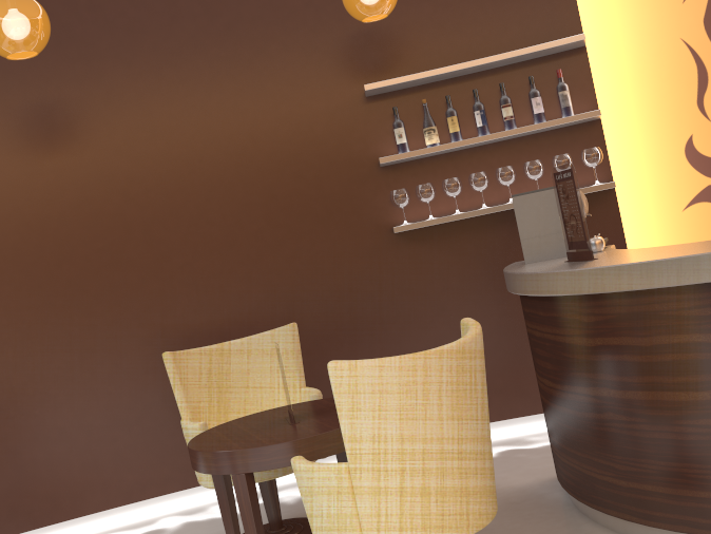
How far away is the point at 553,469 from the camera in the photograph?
194 inches

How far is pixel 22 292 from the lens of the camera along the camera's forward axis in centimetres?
548

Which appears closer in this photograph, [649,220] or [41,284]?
[41,284]

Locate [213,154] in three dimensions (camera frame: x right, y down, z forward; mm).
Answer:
(-878, -695, 5751)

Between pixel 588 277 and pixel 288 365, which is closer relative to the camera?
pixel 588 277

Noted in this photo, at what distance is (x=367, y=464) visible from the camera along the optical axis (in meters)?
3.00

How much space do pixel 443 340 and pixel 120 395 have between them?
78.9 inches

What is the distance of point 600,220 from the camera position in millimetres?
5679

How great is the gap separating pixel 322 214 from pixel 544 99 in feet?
5.01

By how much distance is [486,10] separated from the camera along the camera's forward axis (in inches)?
226

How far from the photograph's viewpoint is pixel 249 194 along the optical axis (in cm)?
579

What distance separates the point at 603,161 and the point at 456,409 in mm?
3039

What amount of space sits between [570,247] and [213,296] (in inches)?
96.9

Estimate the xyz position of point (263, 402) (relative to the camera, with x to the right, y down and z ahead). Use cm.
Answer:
(-50, 73, 502)

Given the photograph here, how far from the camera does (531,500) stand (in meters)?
4.49

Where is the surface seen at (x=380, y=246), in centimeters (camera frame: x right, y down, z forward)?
(15, -13, 584)

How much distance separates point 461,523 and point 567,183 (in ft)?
5.24

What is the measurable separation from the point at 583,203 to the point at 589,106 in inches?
53.7

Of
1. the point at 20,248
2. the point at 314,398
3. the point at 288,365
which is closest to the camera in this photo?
the point at 314,398

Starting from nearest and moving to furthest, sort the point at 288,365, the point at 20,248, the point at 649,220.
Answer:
the point at 288,365
the point at 20,248
the point at 649,220

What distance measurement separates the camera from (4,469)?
5411mm

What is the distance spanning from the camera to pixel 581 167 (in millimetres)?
5682

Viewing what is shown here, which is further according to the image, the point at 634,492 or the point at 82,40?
the point at 82,40
